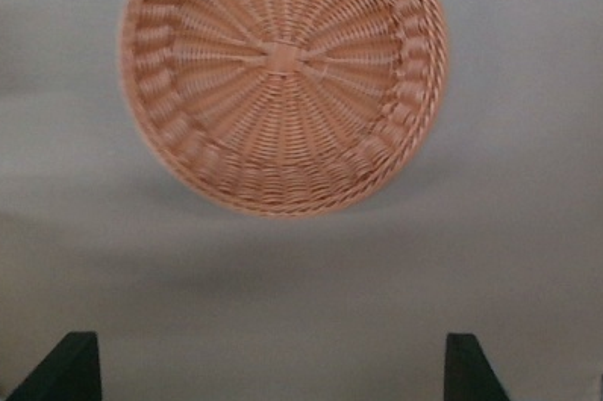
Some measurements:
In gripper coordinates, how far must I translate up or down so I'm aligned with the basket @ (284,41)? Up by 92 mm.
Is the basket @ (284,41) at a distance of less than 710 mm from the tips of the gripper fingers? Yes.
